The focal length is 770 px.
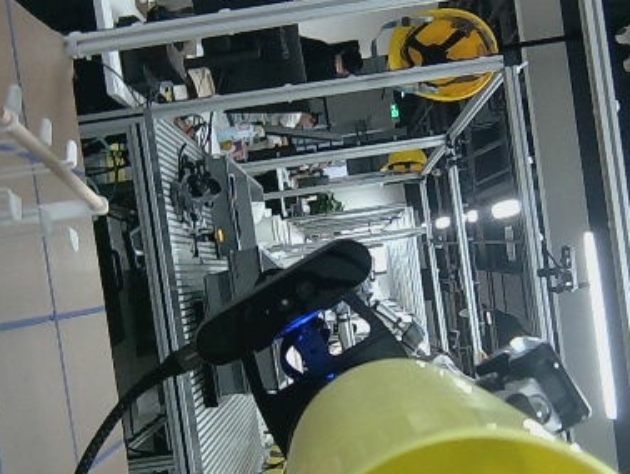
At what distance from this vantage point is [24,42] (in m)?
1.20

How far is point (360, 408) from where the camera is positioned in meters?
0.19

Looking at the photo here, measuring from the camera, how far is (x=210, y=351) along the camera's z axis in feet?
1.14

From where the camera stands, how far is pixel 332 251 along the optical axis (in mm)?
350

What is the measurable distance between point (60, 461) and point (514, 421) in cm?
103.3

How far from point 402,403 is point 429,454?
1.6 cm

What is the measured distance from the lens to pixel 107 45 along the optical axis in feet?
4.60

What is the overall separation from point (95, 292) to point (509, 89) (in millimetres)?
1255

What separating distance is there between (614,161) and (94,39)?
3.036 ft

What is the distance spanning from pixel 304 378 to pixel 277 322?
2.8 centimetres

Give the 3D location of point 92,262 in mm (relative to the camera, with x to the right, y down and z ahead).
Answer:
(-384, 45, 1344)

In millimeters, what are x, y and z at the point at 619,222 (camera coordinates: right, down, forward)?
(524, -24, 1329)

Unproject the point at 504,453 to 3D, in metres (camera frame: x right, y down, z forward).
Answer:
(0.046, 0.052, 0.184)

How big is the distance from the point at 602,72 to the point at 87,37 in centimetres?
88.6

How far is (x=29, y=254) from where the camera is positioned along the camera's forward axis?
108.6 cm

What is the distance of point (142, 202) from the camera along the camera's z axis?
6.395 ft

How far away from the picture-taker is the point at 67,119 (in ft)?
4.41

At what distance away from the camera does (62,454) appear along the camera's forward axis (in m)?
1.09
